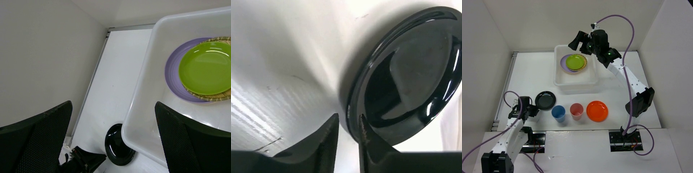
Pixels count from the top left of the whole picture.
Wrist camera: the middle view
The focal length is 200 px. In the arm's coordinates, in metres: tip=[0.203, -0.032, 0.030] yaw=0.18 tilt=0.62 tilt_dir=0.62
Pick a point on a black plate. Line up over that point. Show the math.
Black plate: at (416, 72)
Spot straight below the gripper: (333, 100)
Gap right in the picture ≈ 0.083 m
Gap up in the picture ≈ 0.007 m
Picture right, in the arm's axes = (cos(yaw), sin(yaw)) = (cos(0.18), sin(0.18)) = (0.984, 0.179)
Picture up, in the arm's axes = (-sin(yaw), cos(yaw)) = (-0.179, 0.984)
Move = gap right × picture right + gap up × picture up = 0.083 × (0.984, 0.179) + 0.007 × (-0.179, 0.984) = (0.080, 0.022) m
Goal = tip + move = (0.203, -0.032) + (0.080, 0.022) = (0.283, -0.010) m
Distance to move = √(0.080² + 0.022²) = 0.083 m
Lined up to begin with (within 0.02 m)? 0.083 ≥ 0.02, so no
